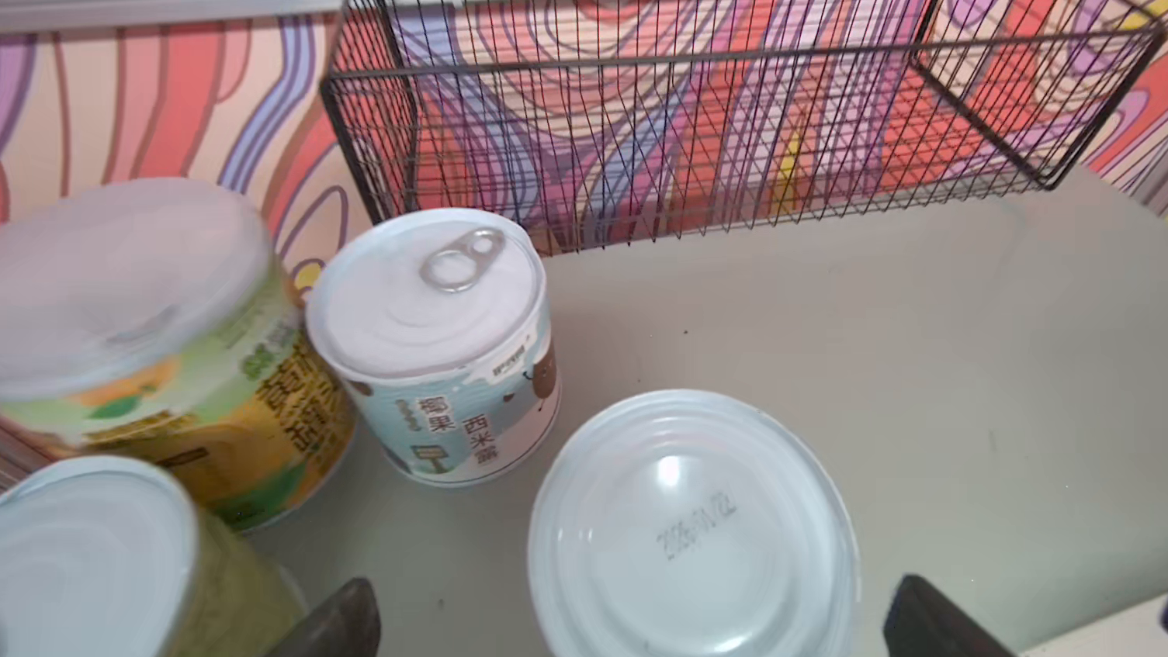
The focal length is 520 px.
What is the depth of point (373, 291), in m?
0.171
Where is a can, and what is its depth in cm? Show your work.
Pixel: (428, 308)
Endpoints: (377, 226), (530, 451)
Apparent size = sqrt((530 - 377)^2 + (451 - 226)^2) = 272 px
True size ≈ 9.5 cm
Depth = focal length * true size / apparent size = 520 * 9.5 / 272 = 18.2 cm
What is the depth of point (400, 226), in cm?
19.1
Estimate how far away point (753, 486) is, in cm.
13.1
